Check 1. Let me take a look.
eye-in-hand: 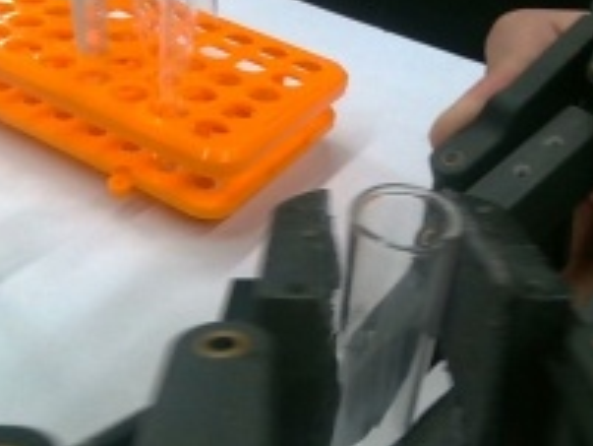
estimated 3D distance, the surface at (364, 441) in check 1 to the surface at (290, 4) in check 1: 49.8 centimetres.
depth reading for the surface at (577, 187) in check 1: 14.4 centimetres.
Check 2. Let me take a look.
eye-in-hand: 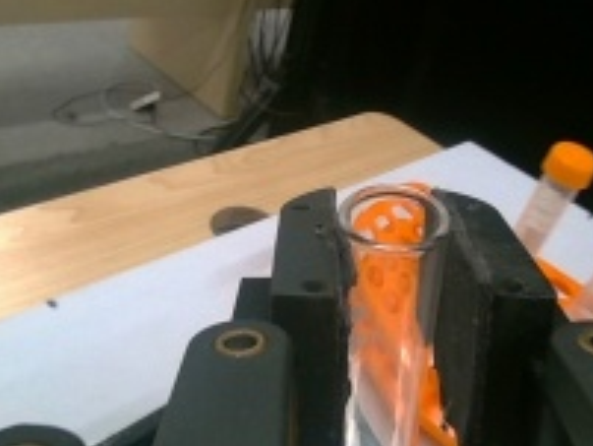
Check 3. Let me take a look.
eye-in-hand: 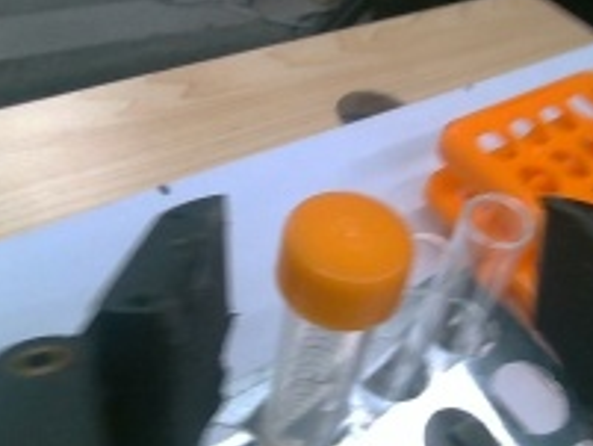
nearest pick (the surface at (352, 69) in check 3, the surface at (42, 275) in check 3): The surface at (42, 275) in check 3.
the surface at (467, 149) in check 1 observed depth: 14.3 centimetres.
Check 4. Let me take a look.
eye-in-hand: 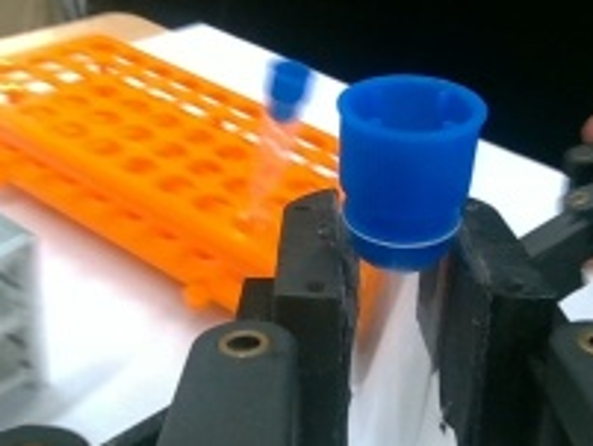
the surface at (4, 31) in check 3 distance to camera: 151.9 centimetres.
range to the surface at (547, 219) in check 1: 14.4 centimetres.
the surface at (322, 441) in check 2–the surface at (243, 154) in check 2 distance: 44.7 centimetres.
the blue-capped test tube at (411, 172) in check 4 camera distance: 8.0 centimetres.
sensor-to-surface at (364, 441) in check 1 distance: 9.9 centimetres.
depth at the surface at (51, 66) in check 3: 145.4 centimetres.
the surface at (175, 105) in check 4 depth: 36.7 centimetres.
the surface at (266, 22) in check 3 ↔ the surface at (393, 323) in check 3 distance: 167.8 centimetres.
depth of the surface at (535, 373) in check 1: 7.7 centimetres.
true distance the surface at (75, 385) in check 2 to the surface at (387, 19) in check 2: 124.6 centimetres.
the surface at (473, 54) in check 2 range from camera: 126.0 centimetres.
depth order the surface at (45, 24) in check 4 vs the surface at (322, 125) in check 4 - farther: The surface at (45, 24) in check 4.
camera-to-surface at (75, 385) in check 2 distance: 28.6 centimetres.
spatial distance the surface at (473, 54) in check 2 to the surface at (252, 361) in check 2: 129.0 centimetres.
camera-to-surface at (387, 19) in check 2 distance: 138.3 centimetres.
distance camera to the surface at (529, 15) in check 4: 102.2 centimetres.
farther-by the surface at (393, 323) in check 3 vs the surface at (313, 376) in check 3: 5.2 centimetres.
